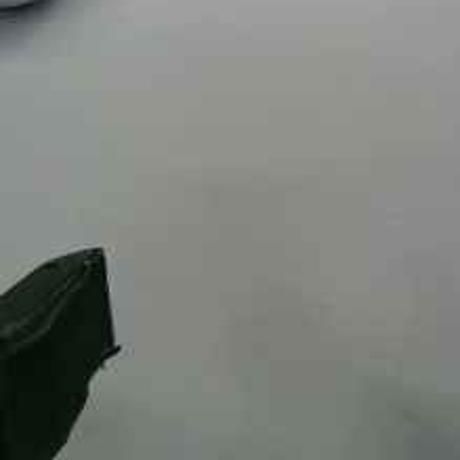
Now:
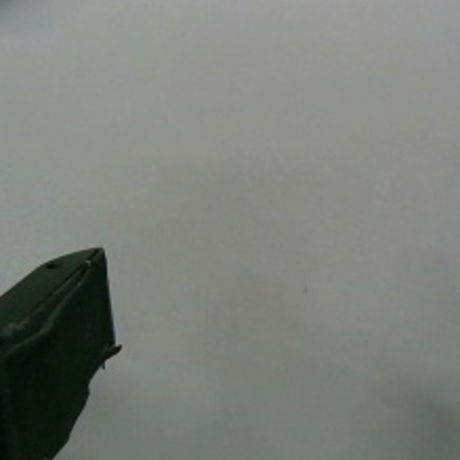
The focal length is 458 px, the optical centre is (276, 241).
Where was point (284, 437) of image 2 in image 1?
[302, 449]
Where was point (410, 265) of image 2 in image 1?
[422, 283]
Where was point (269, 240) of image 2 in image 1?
[286, 258]
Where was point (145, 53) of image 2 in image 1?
[166, 77]
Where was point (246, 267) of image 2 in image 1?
[264, 285]
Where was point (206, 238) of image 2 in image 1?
[226, 256]
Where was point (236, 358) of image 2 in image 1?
[255, 372]
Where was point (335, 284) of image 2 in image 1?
[349, 301]
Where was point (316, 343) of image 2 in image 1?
[331, 358]
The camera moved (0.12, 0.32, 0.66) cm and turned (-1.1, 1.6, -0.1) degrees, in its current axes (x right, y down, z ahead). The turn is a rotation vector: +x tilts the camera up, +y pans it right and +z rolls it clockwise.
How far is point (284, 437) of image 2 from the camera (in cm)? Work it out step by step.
Same point in image 1: (302, 449)
Lens distortion: small
Without the rotation = (302, 449) rotated by (1.1, -1.6, 0.1) degrees = (289, 438)
Parallax in x = 289 − 284 = 5 px, too small to triangulate
Depth by eye ≈ 12.0 cm
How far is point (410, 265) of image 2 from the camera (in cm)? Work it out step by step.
Same point in image 1: (422, 283)
Lens distortion: small
Without the rotation = (422, 283) rotated by (1.1, -1.6, 0.1) degrees = (408, 274)
Parallax in y = 274 − 265 = 9 px, too small to triangulate
Depth by eye ≈ 14.9 cm
